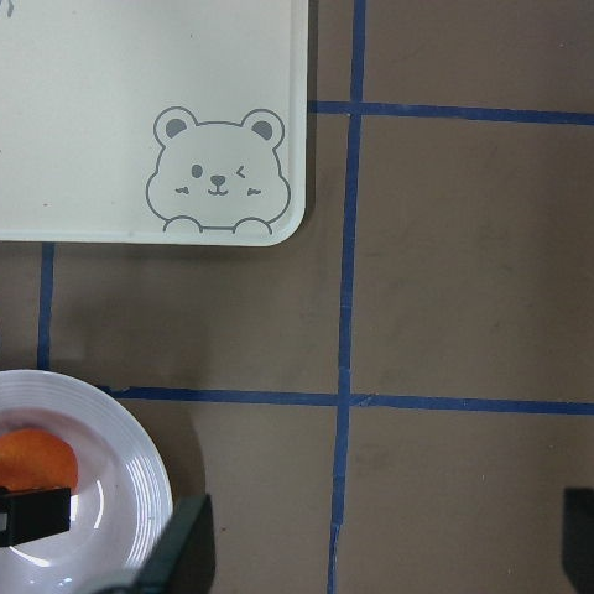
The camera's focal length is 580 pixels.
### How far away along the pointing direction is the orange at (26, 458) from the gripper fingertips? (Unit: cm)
24.0 cm

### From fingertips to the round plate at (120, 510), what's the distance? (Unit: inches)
14.7 in

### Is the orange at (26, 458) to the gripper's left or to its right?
Left

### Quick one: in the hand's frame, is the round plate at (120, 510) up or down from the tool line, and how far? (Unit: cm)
14.6 cm down

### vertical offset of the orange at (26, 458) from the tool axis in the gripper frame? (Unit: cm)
8.5 cm down

